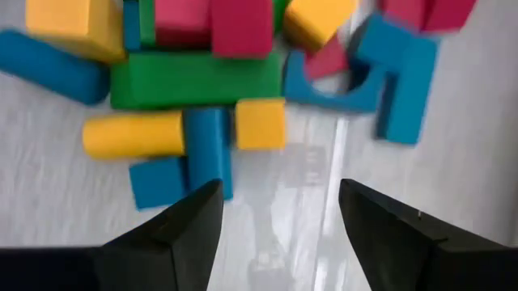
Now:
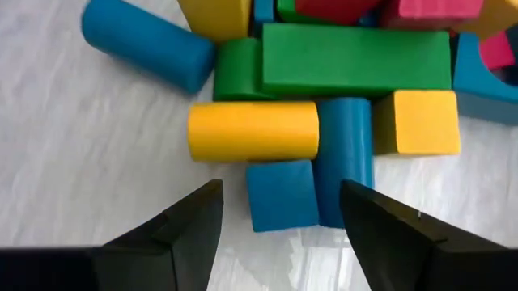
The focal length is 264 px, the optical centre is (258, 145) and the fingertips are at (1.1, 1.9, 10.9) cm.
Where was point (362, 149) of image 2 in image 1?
[218, 146]
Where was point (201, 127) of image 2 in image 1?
[93, 137]
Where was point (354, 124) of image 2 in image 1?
[208, 129]
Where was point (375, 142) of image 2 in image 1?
[232, 139]
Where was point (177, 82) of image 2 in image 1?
[77, 98]
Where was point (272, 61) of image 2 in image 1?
[140, 84]
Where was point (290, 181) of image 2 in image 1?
[163, 173]
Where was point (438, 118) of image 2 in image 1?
[269, 120]
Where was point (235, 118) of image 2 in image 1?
[118, 129]
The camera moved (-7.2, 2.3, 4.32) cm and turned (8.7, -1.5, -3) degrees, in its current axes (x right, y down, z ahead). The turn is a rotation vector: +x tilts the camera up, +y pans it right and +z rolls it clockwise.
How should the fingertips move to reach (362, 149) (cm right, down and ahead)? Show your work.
Match in image 1: (218, 146)
Lens distortion: small
Corrected for the turn = (218, 146) rotated by (-8.7, 1.5, 3) degrees = (224, 184)
Parallax in x = 224 - 362 = -138 px
Pixels from centre = 224 - 258 = -34 px
Depth = (focal length * move right - pixels from centre * move ahead) / parallax = (264 * (-7.2) - (-34) * 4.32) / (-138) = (-1900.8 - (-146.88)) / (-138) = -1753.92 / (-138) = 12.7 cm
Right of the camera = (x - centre x) * depth / focal length = (362 - 258) * 12.7 / 264 = 5.0 cm
Down from the camera = (y - centre y) * depth / focal length = (149 - 145) * 12.7 / 264 = 0.2 cm
Offset = (right, down, depth) - fingertips = (5.0, 0.2, 12.7) - (1.1, 1.9, 10.9) = (3.9, -1.7, 1.8) cm
Between the fingers? no
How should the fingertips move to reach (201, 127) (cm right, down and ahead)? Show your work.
Match in image 1: (93, 137)
Lens distortion: small
Corrected for the turn = (93, 137) rotated by (-8.7, 1.5, 3) degrees = (101, 169)
Parallax in x = 101 - 201 = -100 px
Pixels from centre = 101 - 258 = -157 px
Depth = (focal length * move right - pixels from centre * move ahead) / parallax = (264 * (-7.2) - (-157) * 4.32) / (-100) = (-1900.8 - (-678.24)) / (-100) = -1222.56 / (-100) = 12.2 cm
Right of the camera = (x - centre x) * depth / focal length = (201 - 258) * 12.2 / 264 = -2.6 cm
Down from the camera = (y - centre y) * depth / focal length = (127 - 145) * 12.2 / 264 = -0.8 cm
Offset = (right, down, depth) - fingertips = (-2.6, -0.8, 12.2) - (1.1, 1.9, 10.9) = (-3.7, -2.7, 1.3) cm
Between the fingers? no
